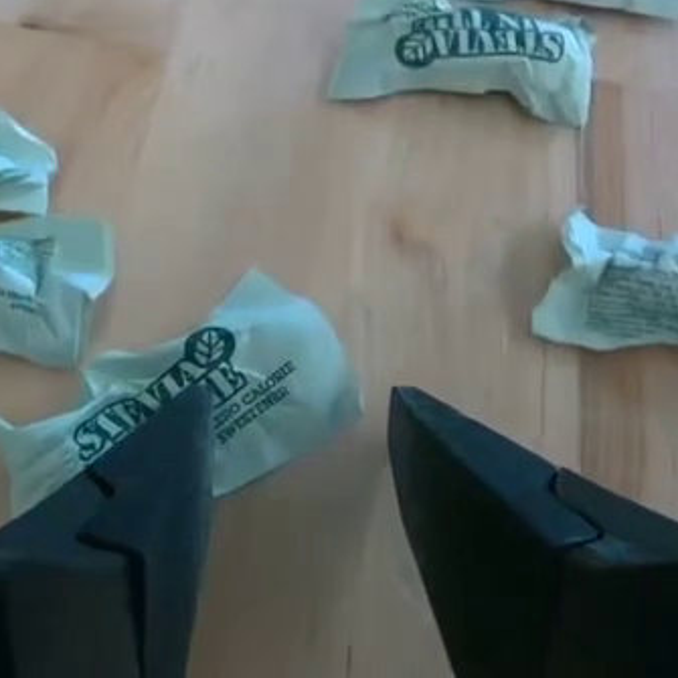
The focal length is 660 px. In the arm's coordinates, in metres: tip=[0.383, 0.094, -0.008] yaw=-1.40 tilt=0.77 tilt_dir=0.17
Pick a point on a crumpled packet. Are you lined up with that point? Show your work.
Crumpled packet: pixel (256, 363)
Going straight down, the gripper lands at: (316, 422)
Offset right in the picture ~ -0.010 m
Offset up in the picture ~ 0.010 m
Picture right, in the arm's axes = (cos(yaw), sin(yaw)) = (cos(-1.40), sin(-1.40)) = (0.170, -0.985)
Picture up, in the arm's axes = (-sin(yaw), cos(yaw)) = (0.985, 0.170)
Move = offset right * picture right + offset up * picture up = -0.010 * (0.170, -0.985) + 0.010 * (0.985, 0.170) = (0.008, 0.012) m
New position = tip + move = (0.383, 0.094) + (0.008, 0.012) = (0.391, 0.106) m
Distance to move = sqrt(0.008**2 + 0.012**2) = 0.014 m
Lined up (within 0.02 m)? 0.014 < 0.02, so yes
